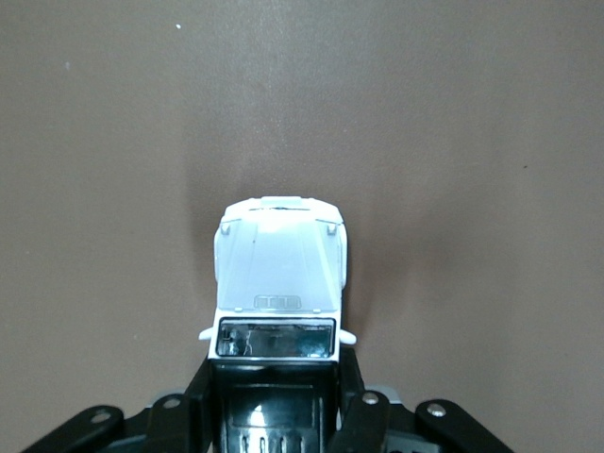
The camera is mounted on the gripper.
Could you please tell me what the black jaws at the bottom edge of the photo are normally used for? They are normally used for gripping and holding objects.
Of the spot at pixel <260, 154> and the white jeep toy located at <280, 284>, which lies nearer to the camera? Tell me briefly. It looks like the white jeep toy located at <280, 284> is nearer.
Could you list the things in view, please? In view are a white and black toy vehicle, black gripper fingers with metal screws, and a plain brownish-grey surface.
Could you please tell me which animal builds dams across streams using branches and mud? Beavers build dams across streams using branches and mud.
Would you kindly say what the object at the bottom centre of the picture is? It is a toy vehicle with a white hood and a windshield, resembling a jeep.
